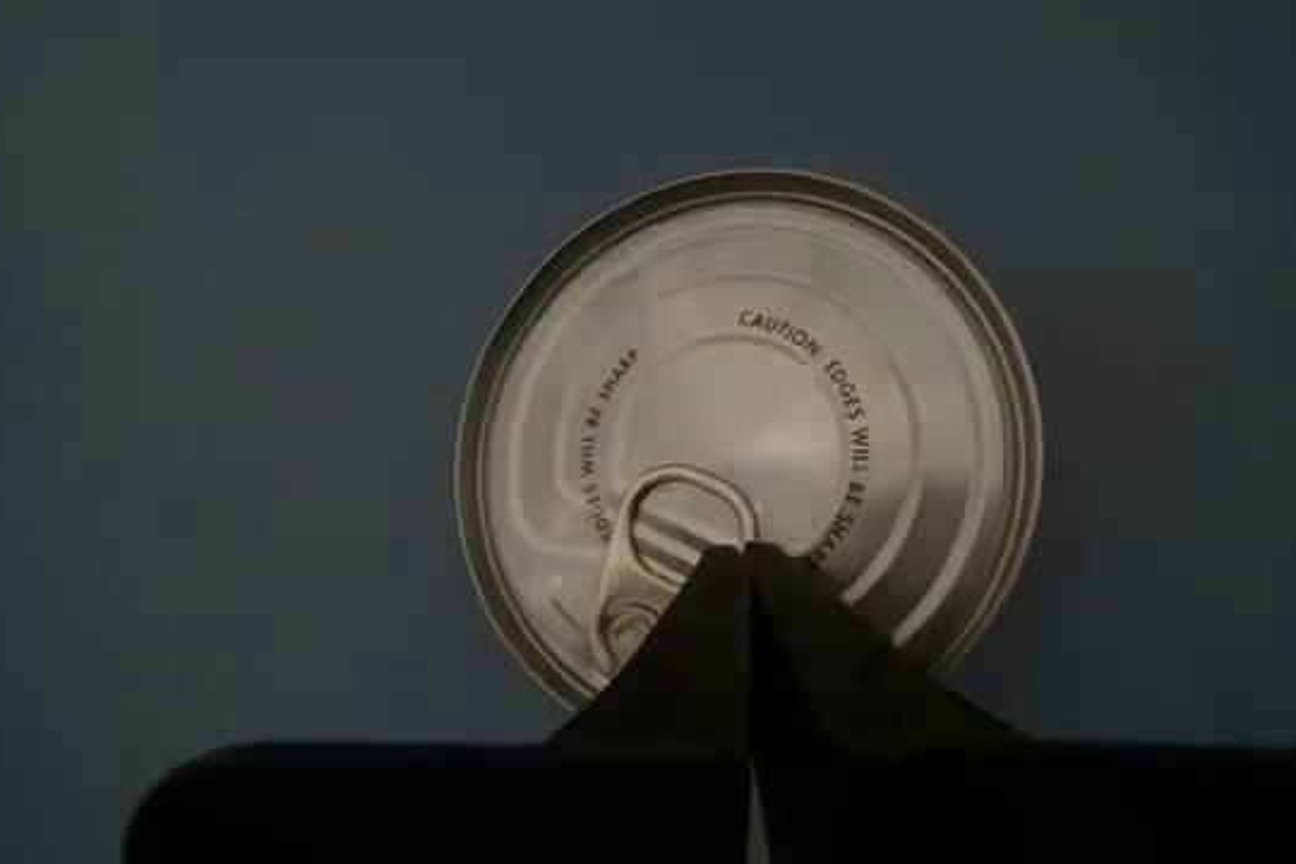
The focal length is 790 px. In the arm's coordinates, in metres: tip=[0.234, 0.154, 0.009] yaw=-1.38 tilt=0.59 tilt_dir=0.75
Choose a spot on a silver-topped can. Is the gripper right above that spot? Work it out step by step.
Silver-topped can: pixel (750, 382)
Going straight down, the gripper lands at: (784, 564)
Offset right in the image ≈ 0.002 m
Offset up in the image ≈ 0.026 m
Image right, in the arm's axes = (cos(yaw), sin(yaw)) = (cos(-1.38), sin(-1.38)) = (0.190, -0.982)
Image up, in the arm's axes = (-sin(yaw), cos(yaw)) = (0.982, 0.190)
Move = offset right × image right + offset up × image up = 0.002 × (0.190, -0.982) + 0.026 × (0.982, 0.190) = (0.026, 0.003) m
Goal = tip + move = (0.234, 0.154) + (0.026, 0.003) = (0.260, 0.157) m
Distance to move = √(0.026² + 0.003²) = 0.026 m
Lined up (within 0.02 m)? 0.026 ≥ 0.02, so no
